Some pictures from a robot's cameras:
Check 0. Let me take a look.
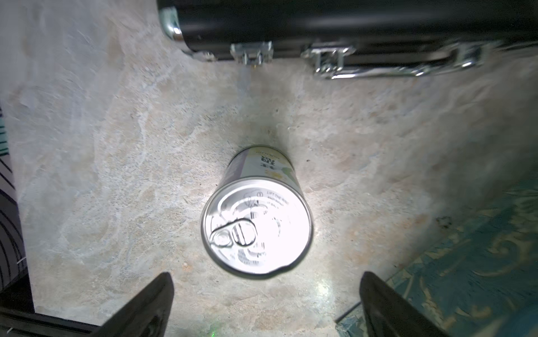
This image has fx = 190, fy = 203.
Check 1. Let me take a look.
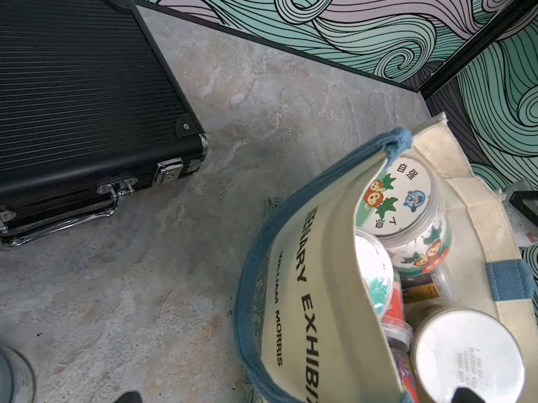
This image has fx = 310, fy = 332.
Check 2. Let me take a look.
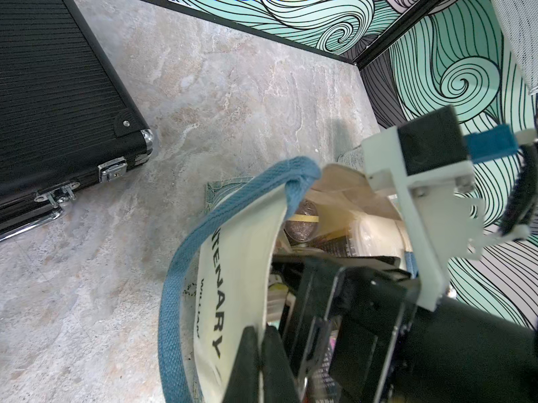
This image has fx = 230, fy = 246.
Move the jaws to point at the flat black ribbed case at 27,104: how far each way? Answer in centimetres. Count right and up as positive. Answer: -20.5, 7.3
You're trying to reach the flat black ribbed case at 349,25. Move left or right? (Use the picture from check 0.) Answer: right
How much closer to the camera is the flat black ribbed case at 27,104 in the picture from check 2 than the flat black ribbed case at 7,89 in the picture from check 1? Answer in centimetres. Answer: 4.8
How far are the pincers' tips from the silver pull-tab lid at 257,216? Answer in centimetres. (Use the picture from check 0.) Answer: 3.6
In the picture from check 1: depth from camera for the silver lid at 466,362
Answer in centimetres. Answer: 26.2
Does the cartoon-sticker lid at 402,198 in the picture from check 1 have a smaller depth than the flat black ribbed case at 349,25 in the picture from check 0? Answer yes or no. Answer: No.
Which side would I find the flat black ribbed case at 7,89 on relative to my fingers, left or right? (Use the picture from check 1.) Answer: left
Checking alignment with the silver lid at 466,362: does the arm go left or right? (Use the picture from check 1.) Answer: right
